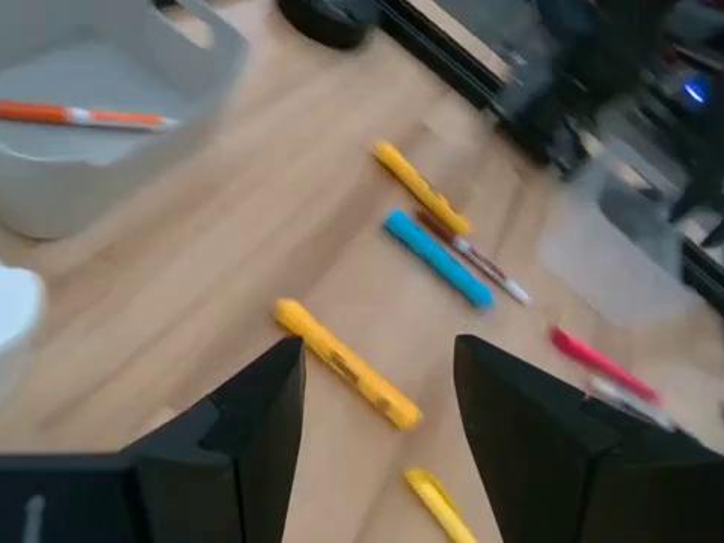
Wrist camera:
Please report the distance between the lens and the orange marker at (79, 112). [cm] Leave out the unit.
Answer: 32.6
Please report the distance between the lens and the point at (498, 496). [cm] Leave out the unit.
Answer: 8.6
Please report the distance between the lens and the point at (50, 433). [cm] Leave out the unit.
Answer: 23.5
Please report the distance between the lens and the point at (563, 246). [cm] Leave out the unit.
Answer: 56.1
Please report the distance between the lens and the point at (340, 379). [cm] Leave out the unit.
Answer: 33.3
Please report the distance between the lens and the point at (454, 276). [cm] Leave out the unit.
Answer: 42.8
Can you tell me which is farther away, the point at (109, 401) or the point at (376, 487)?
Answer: point at (376, 487)
